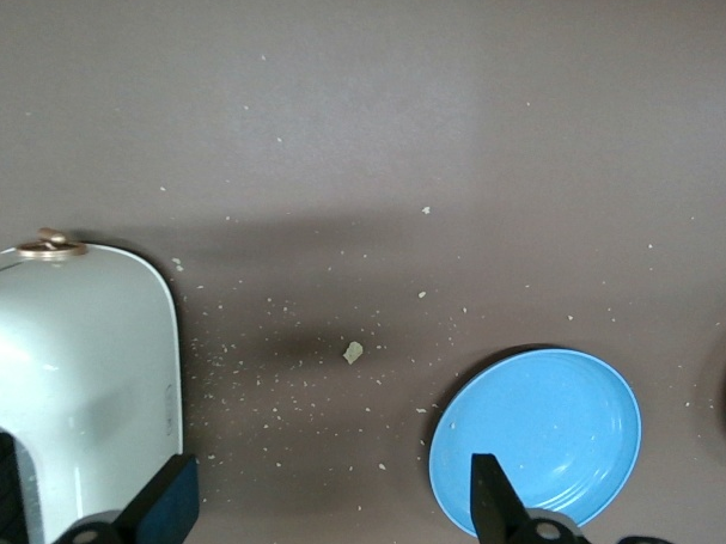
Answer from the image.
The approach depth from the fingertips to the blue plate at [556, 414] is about 25.5 centimeters.
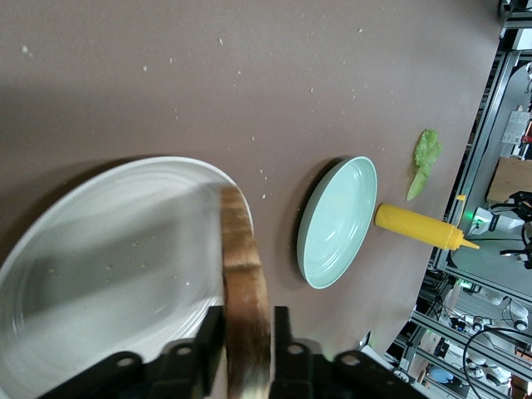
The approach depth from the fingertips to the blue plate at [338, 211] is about 33.2 centimeters.
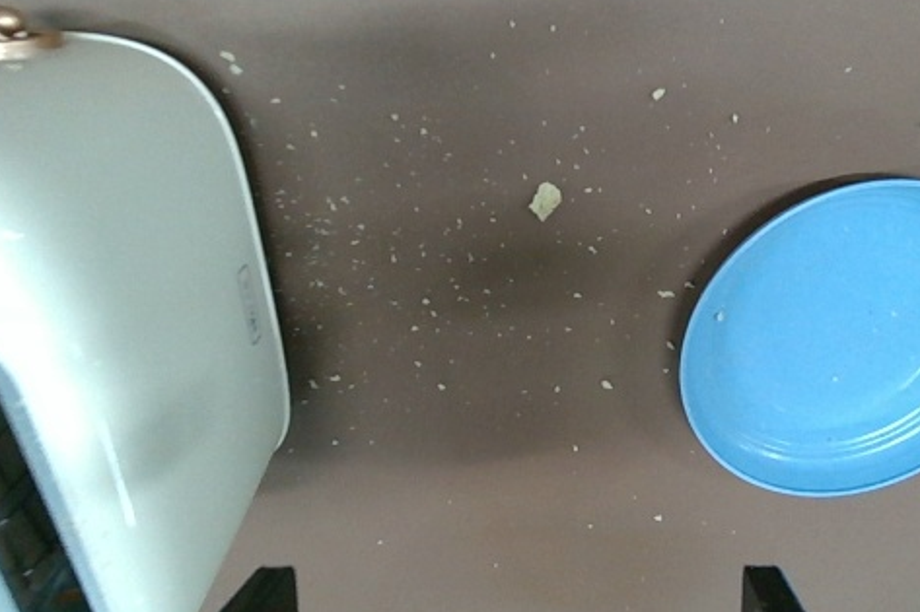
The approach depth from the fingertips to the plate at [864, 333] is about 26.1 centimeters.
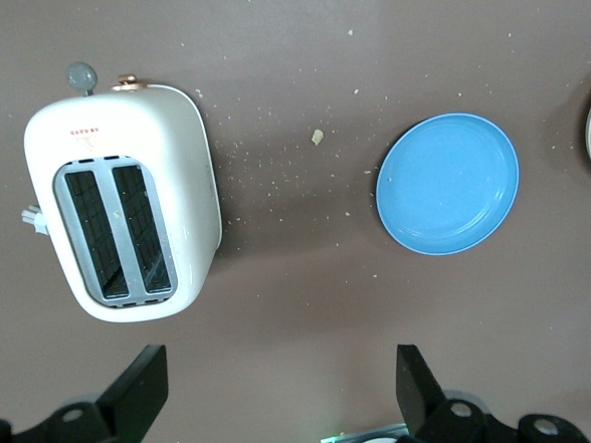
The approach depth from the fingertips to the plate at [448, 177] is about 37.9 centimeters.
